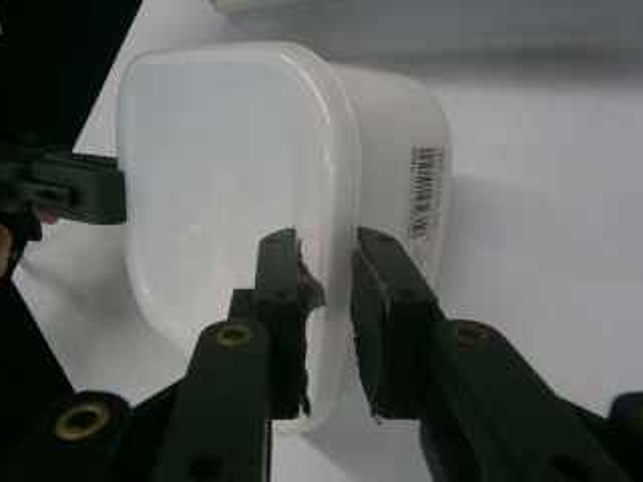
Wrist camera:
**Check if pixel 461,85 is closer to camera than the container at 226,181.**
No

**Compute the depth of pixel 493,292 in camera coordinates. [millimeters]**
159 mm

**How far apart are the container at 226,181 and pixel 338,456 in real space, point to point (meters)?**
0.117 m

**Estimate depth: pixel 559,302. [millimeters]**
146 mm

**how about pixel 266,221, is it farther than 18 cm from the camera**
No

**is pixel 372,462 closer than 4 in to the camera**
No

